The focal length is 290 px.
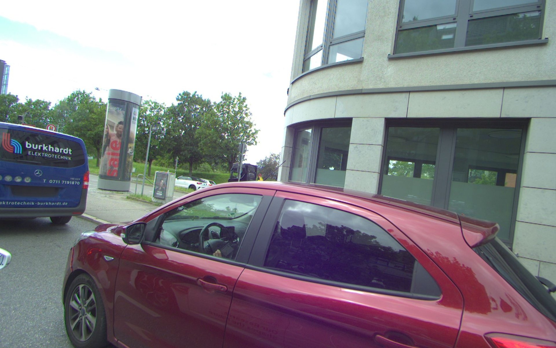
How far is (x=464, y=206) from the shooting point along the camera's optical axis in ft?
15.9

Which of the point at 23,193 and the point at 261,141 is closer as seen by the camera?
the point at 23,193

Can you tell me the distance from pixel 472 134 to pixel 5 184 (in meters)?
9.09

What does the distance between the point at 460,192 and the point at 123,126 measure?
1443 centimetres

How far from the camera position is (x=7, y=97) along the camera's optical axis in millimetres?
48903

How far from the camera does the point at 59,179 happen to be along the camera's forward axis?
210 inches

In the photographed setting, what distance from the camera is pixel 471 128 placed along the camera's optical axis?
15.6ft

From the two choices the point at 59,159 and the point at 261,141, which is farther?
the point at 261,141

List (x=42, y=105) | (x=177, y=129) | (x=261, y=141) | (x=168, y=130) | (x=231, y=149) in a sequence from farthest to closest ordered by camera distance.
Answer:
(x=42, y=105) → (x=168, y=130) → (x=177, y=129) → (x=261, y=141) → (x=231, y=149)

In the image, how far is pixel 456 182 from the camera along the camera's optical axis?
4.90 metres

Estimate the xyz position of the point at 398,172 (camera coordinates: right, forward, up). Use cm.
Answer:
(225, 540, 16)

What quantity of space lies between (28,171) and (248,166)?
984 inches

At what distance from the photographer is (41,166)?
16.8 feet

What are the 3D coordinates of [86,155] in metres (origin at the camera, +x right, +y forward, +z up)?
(-3.90, 5.79, 0.51)

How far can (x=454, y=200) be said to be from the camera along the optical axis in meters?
4.90

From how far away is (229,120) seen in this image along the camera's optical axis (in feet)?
104

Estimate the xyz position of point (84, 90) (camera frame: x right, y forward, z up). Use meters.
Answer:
(-37.57, 55.08, 17.02)

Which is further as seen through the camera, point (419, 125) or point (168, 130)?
point (168, 130)

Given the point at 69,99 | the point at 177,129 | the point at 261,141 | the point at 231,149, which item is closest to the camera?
the point at 231,149

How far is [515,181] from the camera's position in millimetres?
4492

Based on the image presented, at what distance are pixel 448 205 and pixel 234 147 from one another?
93.1ft

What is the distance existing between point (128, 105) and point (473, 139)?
14.4 meters

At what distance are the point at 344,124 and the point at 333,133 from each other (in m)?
2.54
